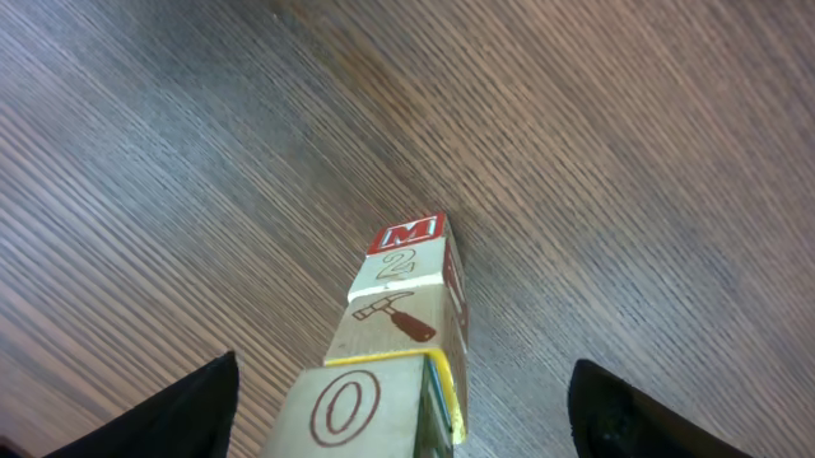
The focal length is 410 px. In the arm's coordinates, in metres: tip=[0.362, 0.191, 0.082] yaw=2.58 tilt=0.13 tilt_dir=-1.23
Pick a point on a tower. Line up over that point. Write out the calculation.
Tower: pixel (397, 303)
Spot straight below the gripper: (425, 235)
Error right in the picture ~ -0.004 m
Error up in the picture ~ 0.006 m, after correcting for the viewing angle (in raw pixels, the point is below the landing spot)
Picture right, in the arm's axes = (cos(yaw), sin(yaw)) = (cos(2.58), sin(2.58)) = (-0.846, 0.533)
Picture up, in the arm's axes = (-sin(yaw), cos(yaw)) = (-0.533, -0.846)
Move = error right * picture right + error up * picture up = -0.004 * (-0.846, 0.533) + 0.006 * (-0.533, -0.846) = (0.000, -0.007) m
New position = tip + move = (0.362, 0.191) + (0.000, -0.007) = (0.362, 0.184) m
Distance to move = sqrt(0.000**2 + (-0.007)**2) = 0.007 m
Lined up already (within 0.02 m)? 0.007 < 0.02, so yes
